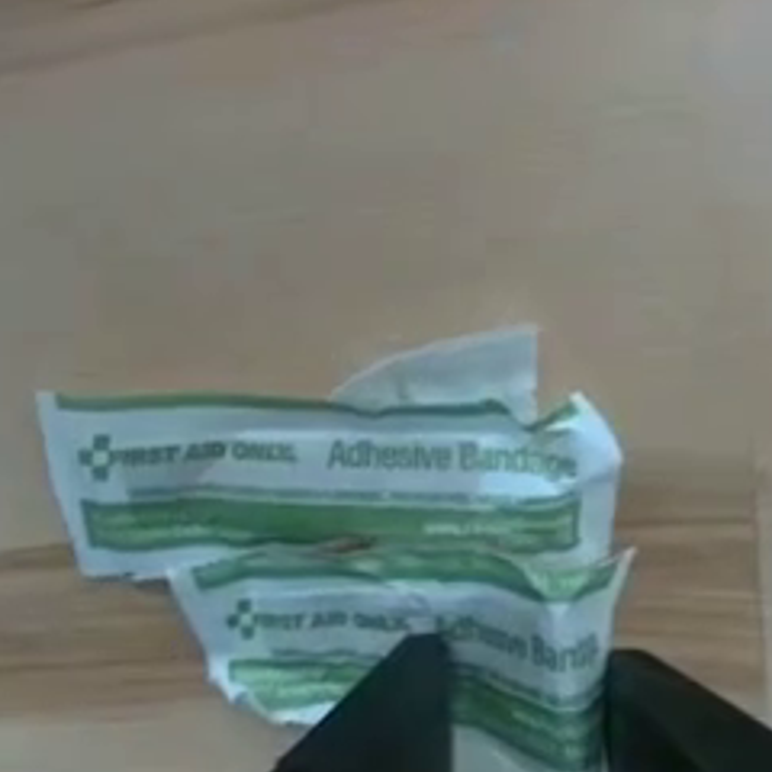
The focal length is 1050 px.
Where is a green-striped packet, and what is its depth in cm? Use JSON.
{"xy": [201, 477], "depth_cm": 10.9}
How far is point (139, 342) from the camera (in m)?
0.11
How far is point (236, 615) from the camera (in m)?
0.12
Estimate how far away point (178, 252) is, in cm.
10.4
